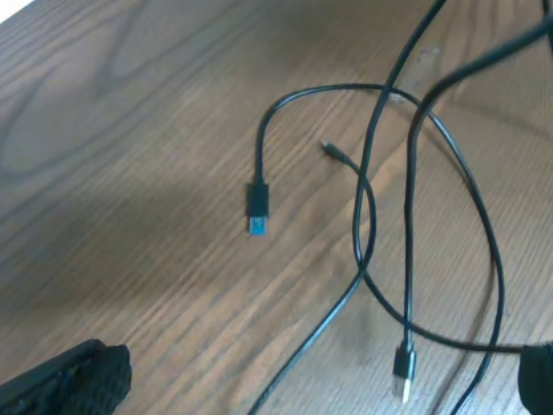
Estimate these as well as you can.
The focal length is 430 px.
How much distance separates the camera from the small plug located at column 406, row 354, in cm? -> 31.6 cm.
By how much, and which way, is the small plug located at column 406, row 354 off to the side of the gripper, in cm? -> Just about 5.8 cm right.
